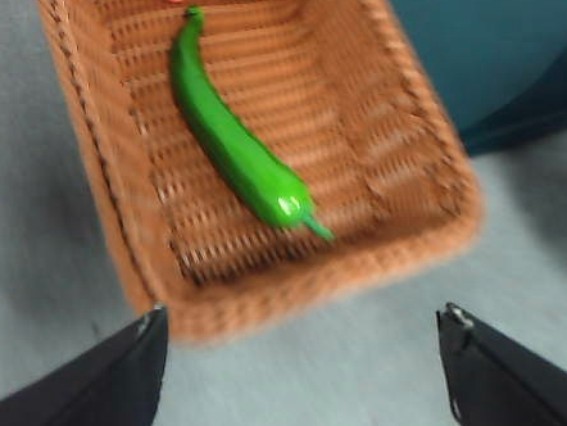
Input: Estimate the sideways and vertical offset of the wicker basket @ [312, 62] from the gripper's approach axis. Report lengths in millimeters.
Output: Right by 4 millimeters and up by 26 millimeters.
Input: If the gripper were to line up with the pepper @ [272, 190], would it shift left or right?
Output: Left.
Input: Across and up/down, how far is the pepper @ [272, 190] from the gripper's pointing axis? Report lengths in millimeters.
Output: Left by 18 millimeters and down by 31 millimeters.
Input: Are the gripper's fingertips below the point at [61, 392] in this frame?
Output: No.
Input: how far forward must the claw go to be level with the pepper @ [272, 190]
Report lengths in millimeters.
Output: Approximately 185 millimeters.
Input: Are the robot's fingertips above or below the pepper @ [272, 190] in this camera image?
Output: Below.
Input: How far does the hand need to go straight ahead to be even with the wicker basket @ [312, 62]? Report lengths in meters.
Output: Approximately 0.289 meters.
